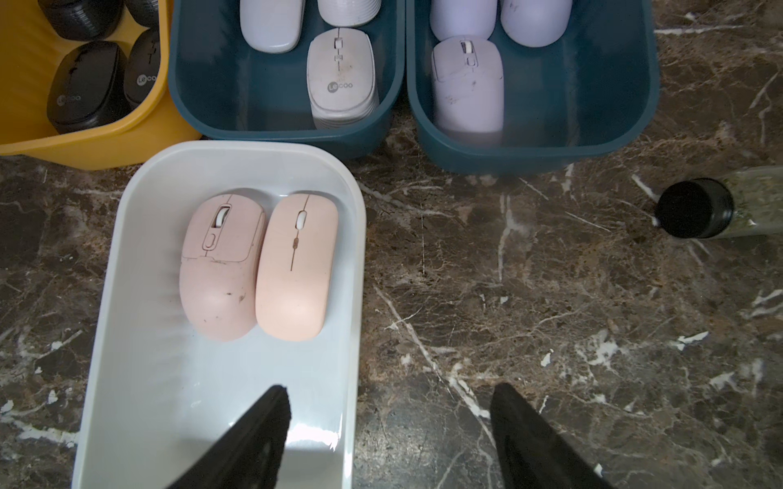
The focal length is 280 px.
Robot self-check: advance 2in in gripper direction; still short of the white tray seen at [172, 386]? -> Yes.
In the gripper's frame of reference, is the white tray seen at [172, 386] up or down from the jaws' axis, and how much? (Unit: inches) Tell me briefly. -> Shift 4.0in down.
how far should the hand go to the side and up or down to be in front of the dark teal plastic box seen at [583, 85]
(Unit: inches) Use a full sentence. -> To point right at the dark teal plastic box seen at [583, 85], I need to shift 6.5in right and 3.8in up.
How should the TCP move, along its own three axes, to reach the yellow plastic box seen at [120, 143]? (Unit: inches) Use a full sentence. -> Seen from the gripper's frame, the fingertips reach the yellow plastic box seen at [120, 143] by moving 7.9in left, 2.3in up and 5.9in forward.
